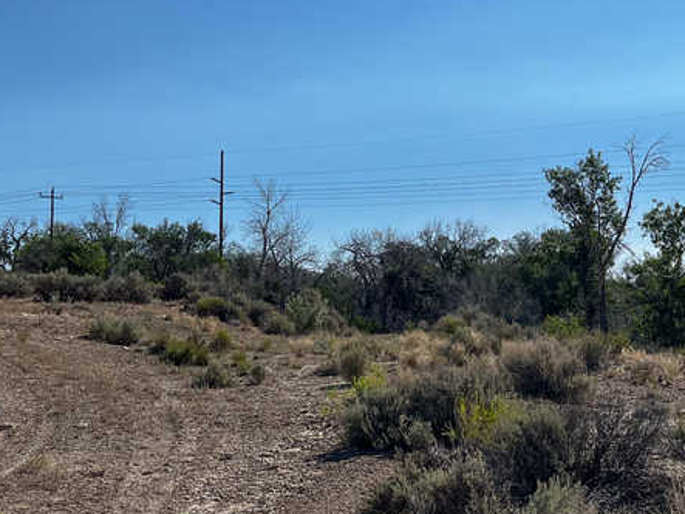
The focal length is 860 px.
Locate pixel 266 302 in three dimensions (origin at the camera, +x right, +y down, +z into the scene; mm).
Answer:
(-2851, 1752, 34875)

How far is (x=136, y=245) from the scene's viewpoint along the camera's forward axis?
169 feet

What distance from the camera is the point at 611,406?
10675 millimetres

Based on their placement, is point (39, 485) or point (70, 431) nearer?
point (39, 485)

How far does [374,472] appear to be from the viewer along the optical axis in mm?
10336

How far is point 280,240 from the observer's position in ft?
160

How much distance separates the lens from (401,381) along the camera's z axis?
559 inches

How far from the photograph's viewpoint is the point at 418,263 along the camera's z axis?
46050 mm

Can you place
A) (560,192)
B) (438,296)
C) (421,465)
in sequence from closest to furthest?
1. (421,465)
2. (560,192)
3. (438,296)

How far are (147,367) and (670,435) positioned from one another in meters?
13.0

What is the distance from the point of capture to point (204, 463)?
11.3m

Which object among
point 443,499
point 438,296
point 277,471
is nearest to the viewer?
point 443,499

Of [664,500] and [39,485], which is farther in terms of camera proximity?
[39,485]

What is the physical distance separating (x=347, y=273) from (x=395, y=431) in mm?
36940

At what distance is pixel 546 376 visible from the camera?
13578mm

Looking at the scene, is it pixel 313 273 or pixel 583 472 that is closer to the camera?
pixel 583 472

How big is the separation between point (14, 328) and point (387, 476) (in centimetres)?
1534

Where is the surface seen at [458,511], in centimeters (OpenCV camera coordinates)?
(102, 216, 748)

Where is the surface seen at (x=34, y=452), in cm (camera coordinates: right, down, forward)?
(-384, 245, 1170)

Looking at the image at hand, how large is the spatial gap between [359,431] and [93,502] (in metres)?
3.65

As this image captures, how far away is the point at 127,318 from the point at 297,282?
75.8ft

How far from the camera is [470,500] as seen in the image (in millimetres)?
7427

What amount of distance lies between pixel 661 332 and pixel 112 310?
17.6 meters
